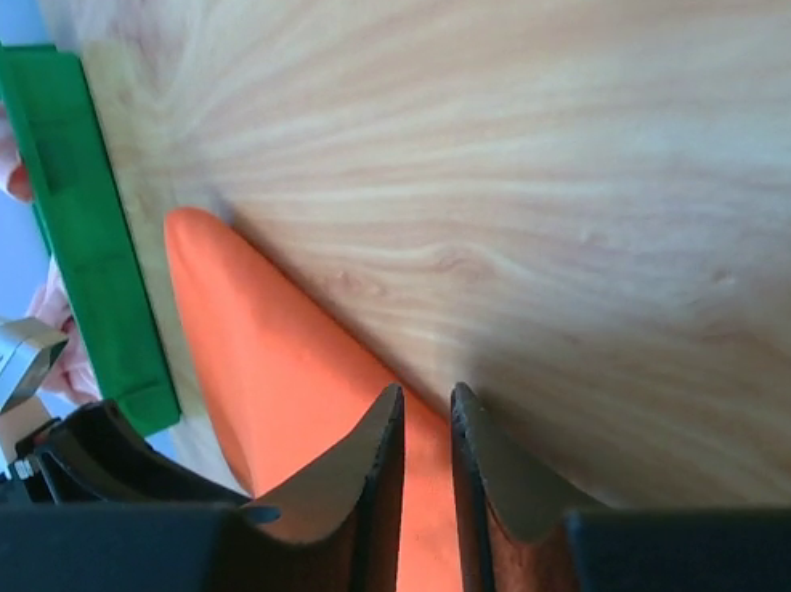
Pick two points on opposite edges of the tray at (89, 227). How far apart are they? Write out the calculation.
Actual size ≈ 34.9 cm
Opposite edges: (26, 45), (154, 432)
Size in the image = √((154 − 26)² + (432 − 45)²) = 408 px
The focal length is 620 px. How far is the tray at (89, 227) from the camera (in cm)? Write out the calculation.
Distance from the camera = focal length × actual size / size in the image = 620 × 34.9 / 408 = 53.0 cm
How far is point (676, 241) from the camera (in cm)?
9.2
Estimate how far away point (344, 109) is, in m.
0.17
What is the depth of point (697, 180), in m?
0.09
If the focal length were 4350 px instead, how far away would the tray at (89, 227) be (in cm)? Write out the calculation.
Distance from the camera = focal length × actual size / size in the image = 4350 × 34.9 / 408 = 372.1 cm
